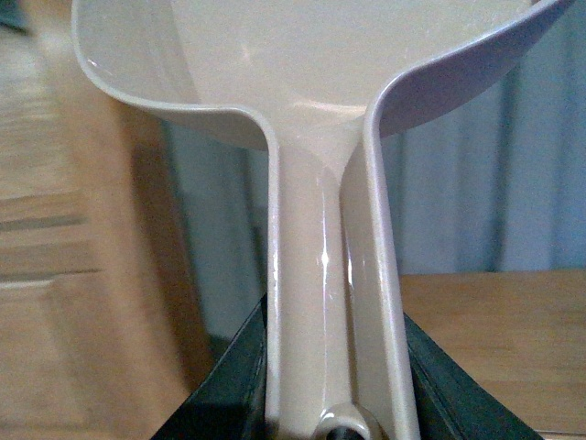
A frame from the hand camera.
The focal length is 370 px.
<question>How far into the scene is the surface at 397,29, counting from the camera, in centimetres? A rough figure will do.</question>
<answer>18 centimetres.</answer>
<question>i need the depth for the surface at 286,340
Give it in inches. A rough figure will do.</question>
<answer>3 inches.</answer>
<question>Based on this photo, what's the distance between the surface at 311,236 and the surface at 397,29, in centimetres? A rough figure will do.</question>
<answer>13 centimetres.</answer>
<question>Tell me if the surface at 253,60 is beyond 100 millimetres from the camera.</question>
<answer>Yes.</answer>
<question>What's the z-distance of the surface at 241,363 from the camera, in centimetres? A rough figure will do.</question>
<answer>7 centimetres.</answer>
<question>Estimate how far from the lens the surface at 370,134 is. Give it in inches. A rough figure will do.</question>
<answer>3 inches.</answer>
